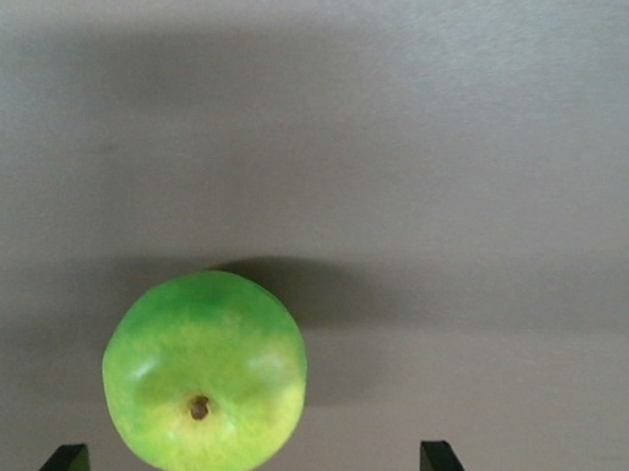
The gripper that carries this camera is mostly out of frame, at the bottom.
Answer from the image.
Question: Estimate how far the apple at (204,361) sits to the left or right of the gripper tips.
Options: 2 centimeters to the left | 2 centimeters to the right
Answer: 2 centimeters to the left

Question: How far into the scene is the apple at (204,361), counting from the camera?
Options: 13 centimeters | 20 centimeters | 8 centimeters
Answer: 20 centimeters

